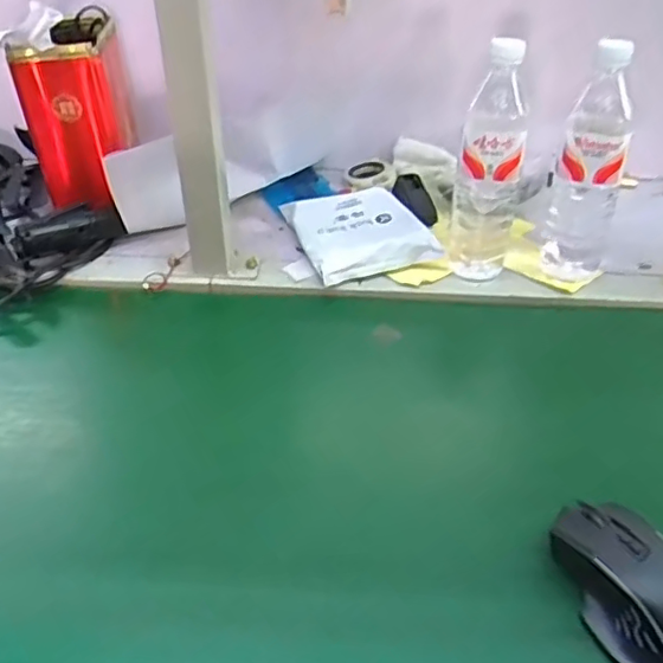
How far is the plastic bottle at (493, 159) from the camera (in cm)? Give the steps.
Edge pixels: (512, 37), (471, 281)
Real span: about 23.9 cm
Span in the image = sqrt((512 - 471)^2 + (281 - 37)^2) = 247 px
Focal length: about 690 px
Depth = focal length * real span / span in the image = 690 * 23.9 / 247 = 66.8 cm
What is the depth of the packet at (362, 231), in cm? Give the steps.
Edge pixels: (281, 208), (443, 254)
Real span: about 18.7 cm
Span in the image = sqrt((443 - 281)^2 + (254 - 208)^2) = 168 px
Depth = focal length * real span / span in the image = 690 * 18.7 / 168 = 76.8 cm
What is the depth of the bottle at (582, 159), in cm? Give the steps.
Edge pixels: (619, 37), (561, 279)
Real span: about 24.2 cm
Span in the image = sqrt((619 - 561)^2 + (279 - 37)^2) = 249 px
Depth = focal length * real span / span in the image = 690 * 24.2 / 249 = 67.1 cm
